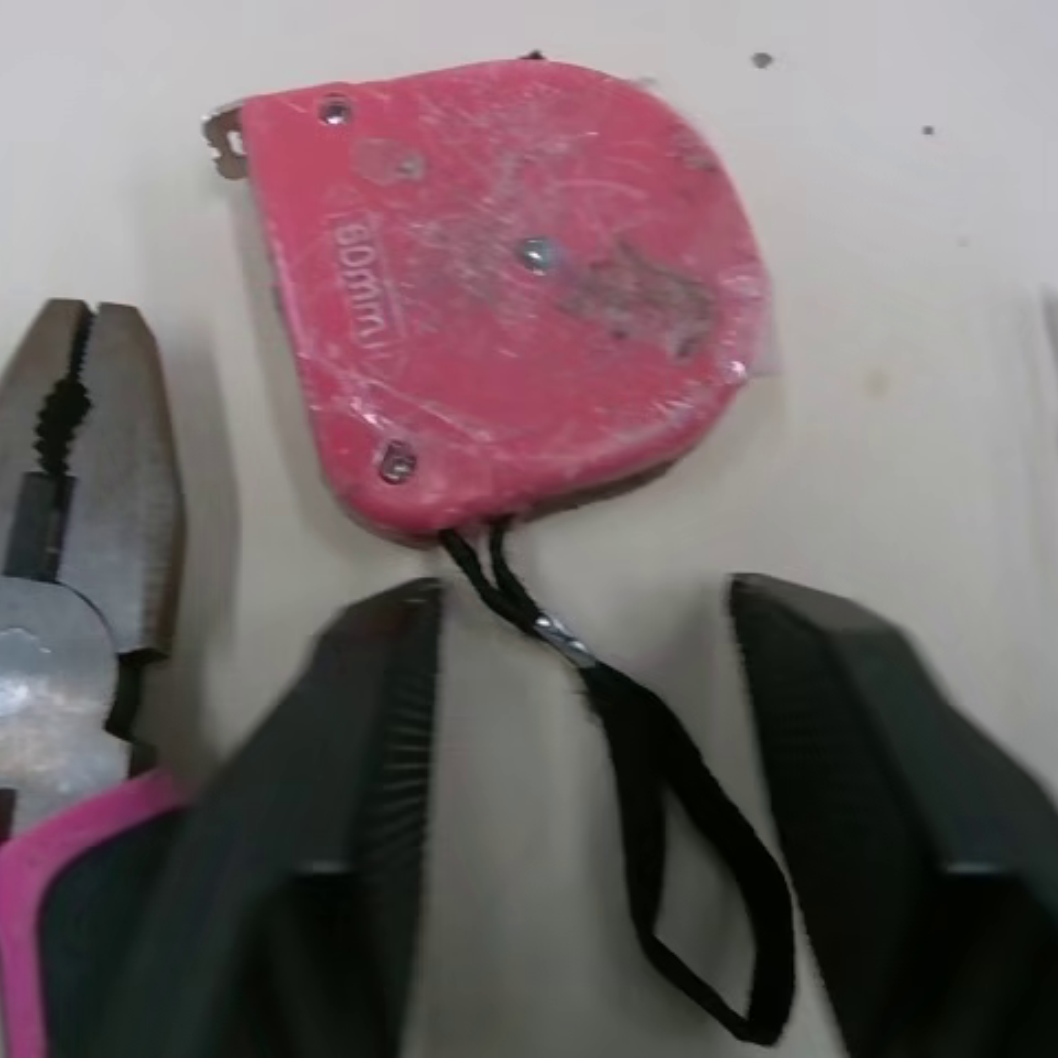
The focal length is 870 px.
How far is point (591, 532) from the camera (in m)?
0.11
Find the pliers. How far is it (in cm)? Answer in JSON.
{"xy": [29, 574], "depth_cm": 8.9}
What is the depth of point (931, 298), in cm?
12.6
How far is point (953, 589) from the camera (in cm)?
11.2
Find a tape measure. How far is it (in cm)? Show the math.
Pixel: (505, 289)
Opposite edges: (289, 330), (746, 215)
Span in the image = √((746 − 289)² + (330 − 215)²) = 471 px
Actual span ≈ 6.1 cm
Distance = focal length × actual span ÷ span in the image = 870 × 6.1 ÷ 471 = 11.3 cm
